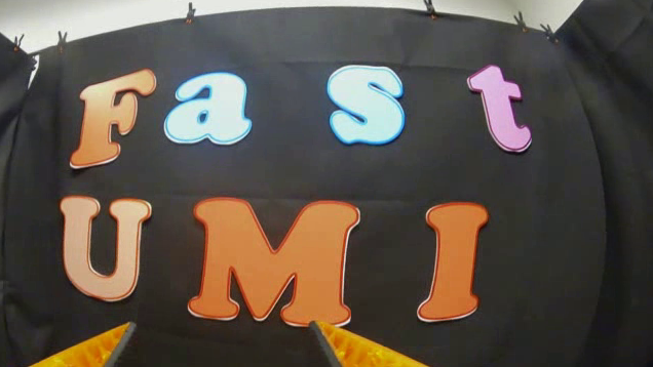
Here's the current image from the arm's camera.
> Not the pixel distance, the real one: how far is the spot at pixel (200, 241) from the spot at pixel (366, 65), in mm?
About 672 millimeters.
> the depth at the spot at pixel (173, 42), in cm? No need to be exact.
Around 92 centimeters.
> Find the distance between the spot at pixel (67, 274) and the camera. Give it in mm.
Its depth is about 721 millimeters.
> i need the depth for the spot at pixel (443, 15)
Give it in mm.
It's about 917 millimeters away.
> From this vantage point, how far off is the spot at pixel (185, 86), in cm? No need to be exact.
Close to 85 centimeters.
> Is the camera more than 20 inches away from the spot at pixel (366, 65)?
yes
